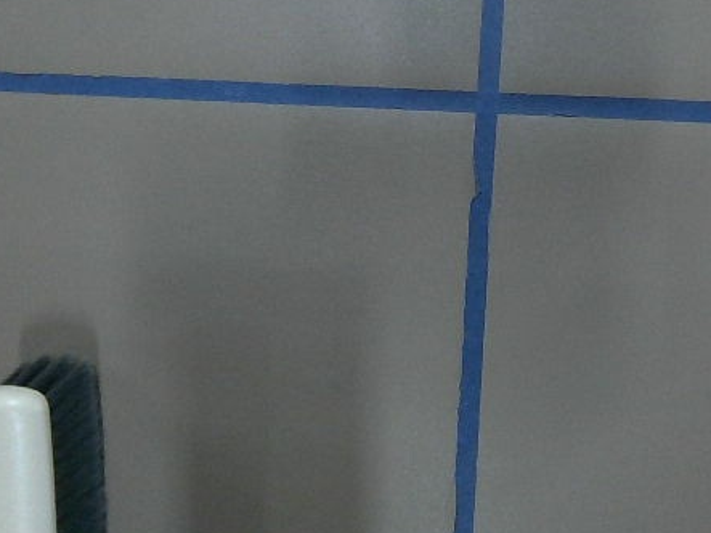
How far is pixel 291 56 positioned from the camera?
35.0cm

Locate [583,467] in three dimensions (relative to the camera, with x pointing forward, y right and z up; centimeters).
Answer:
(34.2, 10.5, -9.3)

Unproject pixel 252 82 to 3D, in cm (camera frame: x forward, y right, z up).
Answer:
(35.3, -4.9, 8.8)

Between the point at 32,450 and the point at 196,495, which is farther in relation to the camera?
the point at 196,495

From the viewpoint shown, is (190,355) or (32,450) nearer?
(32,450)

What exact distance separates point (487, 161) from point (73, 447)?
0.788 ft

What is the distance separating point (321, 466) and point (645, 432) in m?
0.15

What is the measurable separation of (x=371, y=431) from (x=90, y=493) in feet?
0.46

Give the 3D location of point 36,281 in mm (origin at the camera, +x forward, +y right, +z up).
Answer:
(370, -155, -7)

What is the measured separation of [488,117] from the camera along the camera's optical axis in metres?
0.34

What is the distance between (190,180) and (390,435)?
0.15m

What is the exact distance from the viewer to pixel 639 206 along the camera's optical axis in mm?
334

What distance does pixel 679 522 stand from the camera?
1.109ft

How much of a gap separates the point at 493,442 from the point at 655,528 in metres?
0.08

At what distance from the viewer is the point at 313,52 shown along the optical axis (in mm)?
349

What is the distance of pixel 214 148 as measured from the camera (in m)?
0.36

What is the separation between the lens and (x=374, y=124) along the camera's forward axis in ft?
1.14

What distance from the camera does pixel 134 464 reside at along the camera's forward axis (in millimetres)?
367

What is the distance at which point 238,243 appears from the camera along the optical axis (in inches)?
14.06

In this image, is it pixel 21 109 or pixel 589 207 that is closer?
pixel 589 207

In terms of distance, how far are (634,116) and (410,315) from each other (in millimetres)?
139
